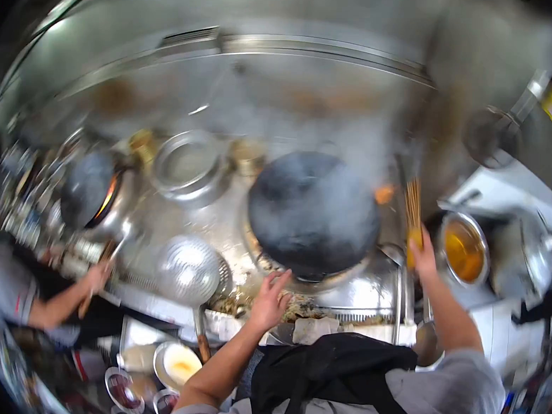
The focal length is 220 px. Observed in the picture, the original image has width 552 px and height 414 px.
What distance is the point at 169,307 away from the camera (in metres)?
0.671

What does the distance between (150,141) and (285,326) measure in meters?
1.043

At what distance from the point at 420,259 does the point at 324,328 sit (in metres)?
0.372

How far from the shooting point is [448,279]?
53.0 centimetres

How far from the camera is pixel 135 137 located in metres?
0.993

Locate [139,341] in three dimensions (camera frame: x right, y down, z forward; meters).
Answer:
(-0.554, 0.529, 0.611)

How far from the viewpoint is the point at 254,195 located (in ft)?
2.150

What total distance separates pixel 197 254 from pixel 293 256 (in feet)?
1.186

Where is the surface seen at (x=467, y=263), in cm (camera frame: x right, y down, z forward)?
(74.8, 22.2, 57.6)

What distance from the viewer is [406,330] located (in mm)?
607

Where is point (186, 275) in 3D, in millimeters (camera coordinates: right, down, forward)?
(-336, 255, 734)

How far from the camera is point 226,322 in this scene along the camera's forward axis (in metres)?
0.645

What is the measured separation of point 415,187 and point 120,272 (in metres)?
1.202

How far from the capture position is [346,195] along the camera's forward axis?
2.055 ft

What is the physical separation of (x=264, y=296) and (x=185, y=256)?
424 mm

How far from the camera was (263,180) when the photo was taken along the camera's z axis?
0.708 meters

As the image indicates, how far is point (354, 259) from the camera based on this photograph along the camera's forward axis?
2.054 ft

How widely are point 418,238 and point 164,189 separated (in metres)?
1.000
